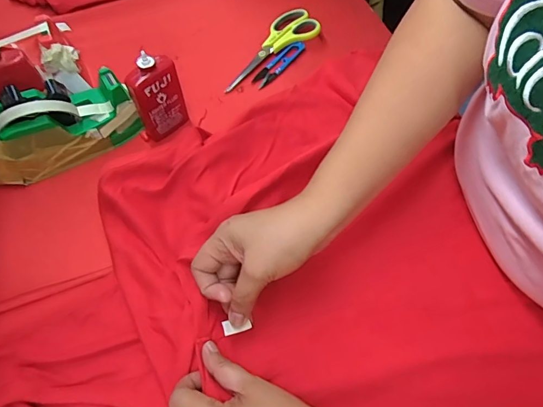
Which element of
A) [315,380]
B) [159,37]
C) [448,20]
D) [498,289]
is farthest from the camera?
[159,37]

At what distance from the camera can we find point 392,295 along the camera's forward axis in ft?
1.336

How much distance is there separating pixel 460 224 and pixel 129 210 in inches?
14.20

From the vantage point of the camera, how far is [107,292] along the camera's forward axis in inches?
16.74

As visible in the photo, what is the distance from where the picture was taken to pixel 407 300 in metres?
0.405

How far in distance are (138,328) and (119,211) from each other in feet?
0.412

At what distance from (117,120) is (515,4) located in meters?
0.422

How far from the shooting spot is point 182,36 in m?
0.611

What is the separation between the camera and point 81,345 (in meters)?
0.403

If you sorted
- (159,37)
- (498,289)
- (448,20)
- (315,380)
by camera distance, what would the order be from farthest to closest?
1. (159,37)
2. (498,289)
3. (315,380)
4. (448,20)

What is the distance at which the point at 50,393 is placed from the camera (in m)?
0.382

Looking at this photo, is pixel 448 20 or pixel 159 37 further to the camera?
pixel 159 37

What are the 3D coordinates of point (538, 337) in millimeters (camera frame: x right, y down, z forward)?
(261, 131, 383)

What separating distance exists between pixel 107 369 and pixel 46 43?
370 millimetres

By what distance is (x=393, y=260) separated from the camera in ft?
1.399

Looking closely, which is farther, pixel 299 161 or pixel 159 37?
pixel 159 37

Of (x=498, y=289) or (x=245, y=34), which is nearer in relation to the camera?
(x=498, y=289)

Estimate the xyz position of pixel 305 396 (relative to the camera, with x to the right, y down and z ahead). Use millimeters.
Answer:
(32, 176, 367)

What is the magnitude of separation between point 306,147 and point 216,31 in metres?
0.267

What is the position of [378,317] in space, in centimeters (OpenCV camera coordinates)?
(10.6, 11.2, 39.4)

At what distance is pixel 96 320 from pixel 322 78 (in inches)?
15.82

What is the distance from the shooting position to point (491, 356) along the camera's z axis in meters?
0.372

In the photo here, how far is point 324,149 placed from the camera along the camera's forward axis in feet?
1.510
